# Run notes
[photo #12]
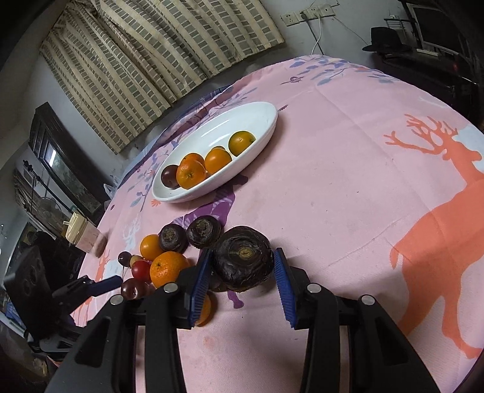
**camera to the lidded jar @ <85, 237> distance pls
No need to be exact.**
34 centimeters

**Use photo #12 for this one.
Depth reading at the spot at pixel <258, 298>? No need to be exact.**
13 centimeters

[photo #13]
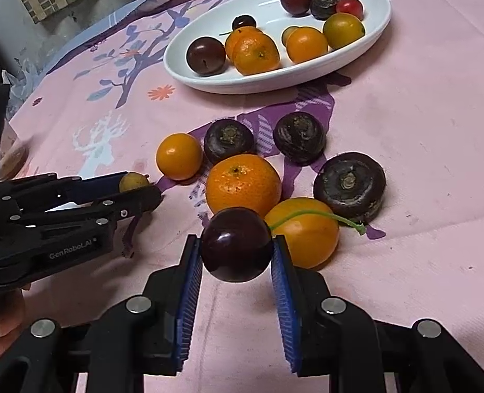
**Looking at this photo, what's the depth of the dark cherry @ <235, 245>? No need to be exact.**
12 centimeters

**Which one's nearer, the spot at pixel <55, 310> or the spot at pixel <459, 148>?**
The spot at pixel <459, 148>

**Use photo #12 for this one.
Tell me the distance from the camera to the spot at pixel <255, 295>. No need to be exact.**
13 centimeters

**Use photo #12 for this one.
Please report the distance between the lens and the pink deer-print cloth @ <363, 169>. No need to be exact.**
14 centimeters

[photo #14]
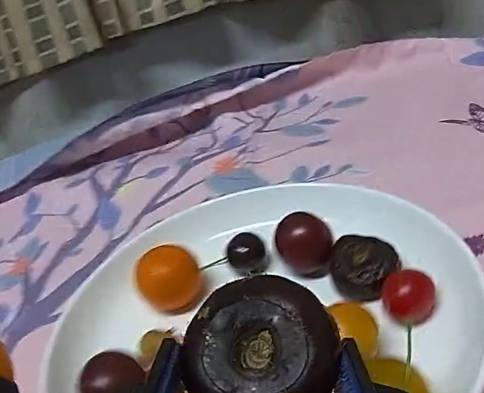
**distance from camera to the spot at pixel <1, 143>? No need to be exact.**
125 centimeters

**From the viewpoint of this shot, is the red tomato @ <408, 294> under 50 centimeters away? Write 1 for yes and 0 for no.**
1

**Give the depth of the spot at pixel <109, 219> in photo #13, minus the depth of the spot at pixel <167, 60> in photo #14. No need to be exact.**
-92 centimeters

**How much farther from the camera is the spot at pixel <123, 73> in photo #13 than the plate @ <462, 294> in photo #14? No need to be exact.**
21 centimeters

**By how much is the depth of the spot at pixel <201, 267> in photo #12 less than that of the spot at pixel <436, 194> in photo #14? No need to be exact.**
23 centimeters

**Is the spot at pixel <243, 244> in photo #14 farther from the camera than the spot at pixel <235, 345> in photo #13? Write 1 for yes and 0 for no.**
1

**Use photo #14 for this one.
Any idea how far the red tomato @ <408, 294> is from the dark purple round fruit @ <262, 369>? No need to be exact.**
15 centimeters

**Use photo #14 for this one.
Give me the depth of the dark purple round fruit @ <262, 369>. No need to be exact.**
11 centimeters

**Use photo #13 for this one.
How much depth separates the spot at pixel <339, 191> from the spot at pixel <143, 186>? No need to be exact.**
6 centimeters

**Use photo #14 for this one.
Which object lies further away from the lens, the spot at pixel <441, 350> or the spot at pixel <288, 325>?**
The spot at pixel <441, 350>

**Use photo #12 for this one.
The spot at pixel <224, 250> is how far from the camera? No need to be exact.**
12 centimeters

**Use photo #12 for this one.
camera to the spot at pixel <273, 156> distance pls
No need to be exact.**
23 centimeters

